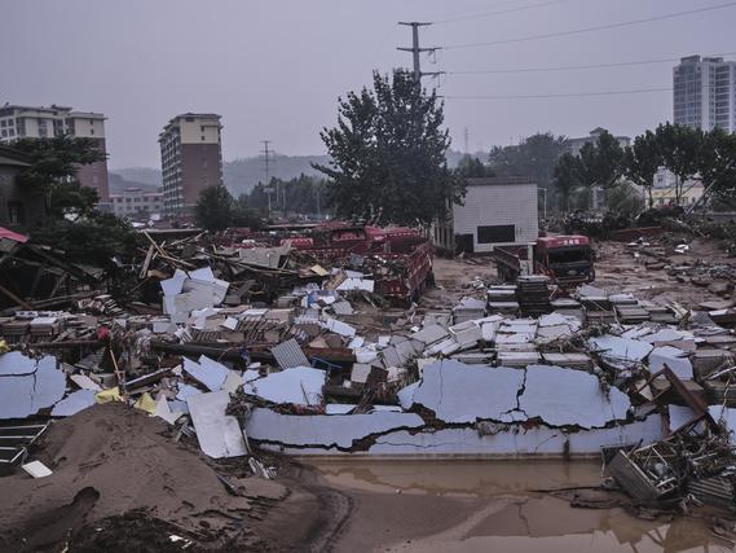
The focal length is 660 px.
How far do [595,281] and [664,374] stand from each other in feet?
45.9

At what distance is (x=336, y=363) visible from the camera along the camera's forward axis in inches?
458

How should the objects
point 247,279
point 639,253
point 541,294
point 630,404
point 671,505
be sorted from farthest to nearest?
point 639,253
point 247,279
point 541,294
point 630,404
point 671,505

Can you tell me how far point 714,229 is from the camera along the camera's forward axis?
31.4m

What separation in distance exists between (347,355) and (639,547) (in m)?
5.68

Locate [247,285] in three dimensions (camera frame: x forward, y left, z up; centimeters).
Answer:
(1646, 297, -22)

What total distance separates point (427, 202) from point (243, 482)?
27.7 meters

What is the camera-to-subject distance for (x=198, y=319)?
13.1 m

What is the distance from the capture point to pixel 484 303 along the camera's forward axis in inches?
583

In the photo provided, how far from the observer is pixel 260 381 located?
35.4ft

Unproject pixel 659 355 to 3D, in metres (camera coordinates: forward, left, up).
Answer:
(10.33, -4.58, -1.24)

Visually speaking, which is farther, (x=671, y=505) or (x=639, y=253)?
(x=639, y=253)

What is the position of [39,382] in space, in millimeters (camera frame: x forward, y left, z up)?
(10651, 5216, -1684)

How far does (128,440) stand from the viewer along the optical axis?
8.96m

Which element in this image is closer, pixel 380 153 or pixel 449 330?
pixel 449 330

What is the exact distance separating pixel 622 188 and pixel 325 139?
29.3 m

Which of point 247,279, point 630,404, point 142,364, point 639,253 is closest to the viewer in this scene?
point 630,404

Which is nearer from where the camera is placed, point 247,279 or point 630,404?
point 630,404

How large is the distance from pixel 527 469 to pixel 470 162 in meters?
56.4

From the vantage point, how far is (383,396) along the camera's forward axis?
10.5 metres

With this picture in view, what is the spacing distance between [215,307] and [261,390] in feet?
16.1

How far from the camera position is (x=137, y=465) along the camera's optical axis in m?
8.18

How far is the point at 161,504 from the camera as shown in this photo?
743cm
